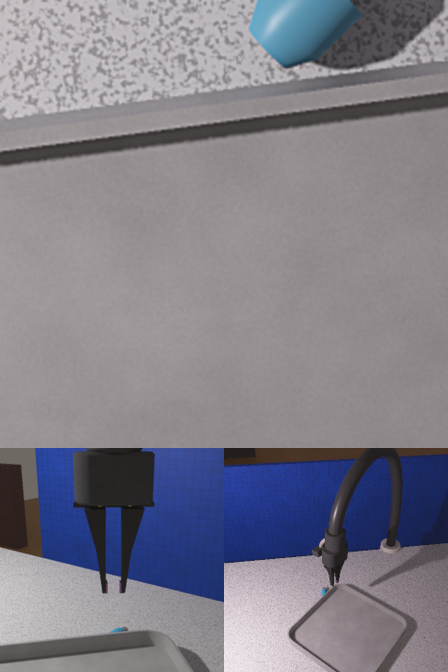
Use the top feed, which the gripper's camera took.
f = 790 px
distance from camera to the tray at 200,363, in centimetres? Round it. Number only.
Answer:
23
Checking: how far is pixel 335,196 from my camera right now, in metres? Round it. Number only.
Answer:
0.21
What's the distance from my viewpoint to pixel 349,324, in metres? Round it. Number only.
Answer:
0.22
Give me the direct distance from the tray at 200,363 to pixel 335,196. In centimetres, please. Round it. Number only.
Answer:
6
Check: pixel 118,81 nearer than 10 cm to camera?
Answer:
No
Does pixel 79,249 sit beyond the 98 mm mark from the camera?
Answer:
Yes
